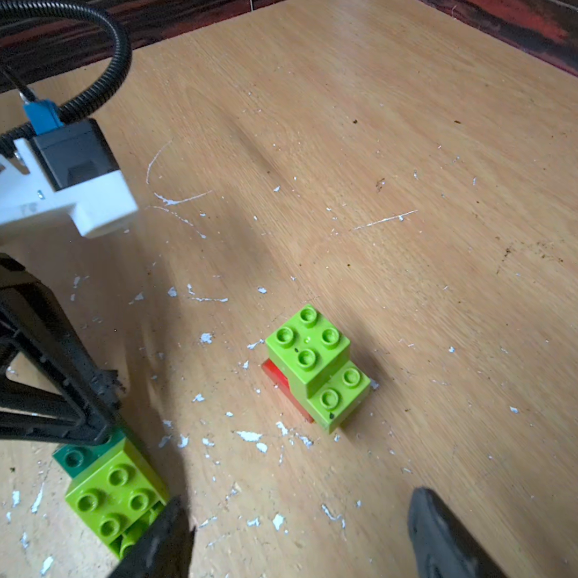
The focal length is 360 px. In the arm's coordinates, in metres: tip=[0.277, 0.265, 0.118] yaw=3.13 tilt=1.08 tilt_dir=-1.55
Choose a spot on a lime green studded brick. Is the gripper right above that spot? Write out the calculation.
Lime green studded brick: at (309, 347)
Spot straight below the gripper: (306, 545)
Offset right in the image ≈ 0.004 m
Offset up in the image ≈ 0.075 m
Image right, in the arm's axes = (cos(yaw), sin(yaw)) = (cos(3.13), sin(3.13)) = (-1.000, 0.012)
Image up, in the arm's axes = (-sin(yaw), cos(yaw)) = (-0.012, -1.000)
Move = offset right × image right + offset up × image up = 0.004 × (-1.000, 0.012) + 0.075 × (-0.012, -1.000) = (-0.005, -0.075) m
Goal = tip + move = (0.277, 0.265) + (-0.005, -0.075) = (0.272, 0.190) m
Distance to move = √((-0.005)² + (-0.075)²) = 0.075 m
Lined up (within 0.02 m)? 0.075 ≥ 0.02, so no
